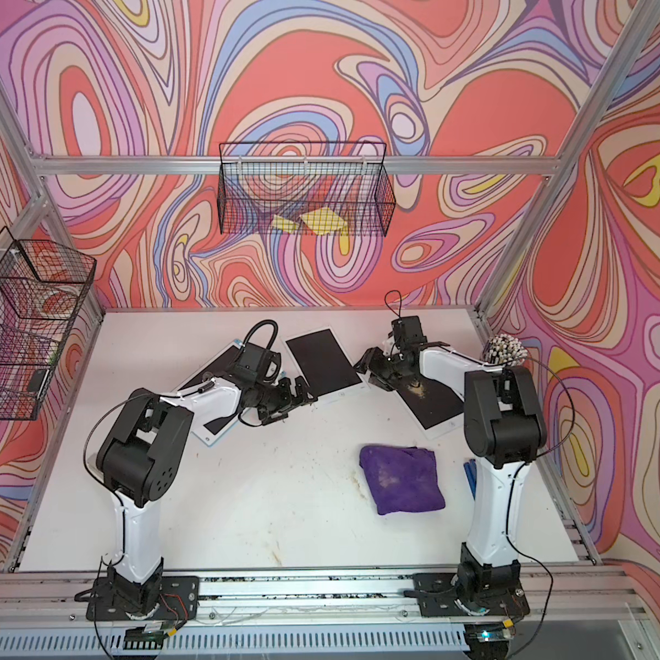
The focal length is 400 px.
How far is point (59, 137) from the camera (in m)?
0.879
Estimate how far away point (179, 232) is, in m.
1.074
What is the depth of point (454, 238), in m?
1.094
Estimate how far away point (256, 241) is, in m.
1.101
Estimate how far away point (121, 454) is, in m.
0.527
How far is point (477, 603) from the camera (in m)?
0.690
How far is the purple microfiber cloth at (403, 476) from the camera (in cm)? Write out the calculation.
Actual size ≈ 15.6 cm
Endpoints: (368, 480), (438, 473)
Size in pixels = √((438 − 368)² + (480 − 473)²) = 70 px
Distance from the camera = focal length × actual size ÷ size in pixels = 400 × 15.6 ÷ 70 = 89.1 cm
